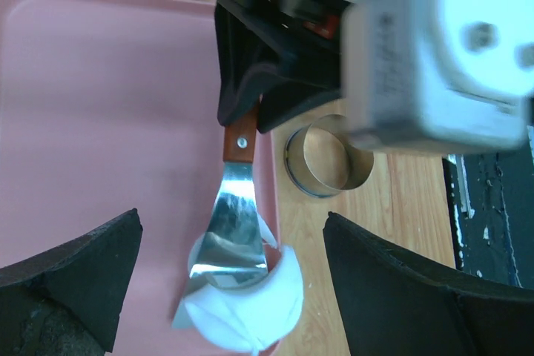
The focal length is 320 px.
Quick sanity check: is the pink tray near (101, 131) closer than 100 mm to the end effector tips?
nope
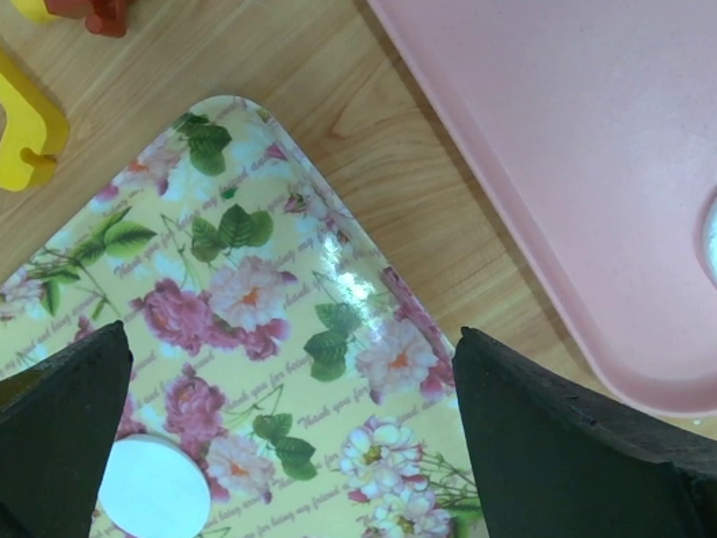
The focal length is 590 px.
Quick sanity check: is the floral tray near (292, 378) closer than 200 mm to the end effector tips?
yep
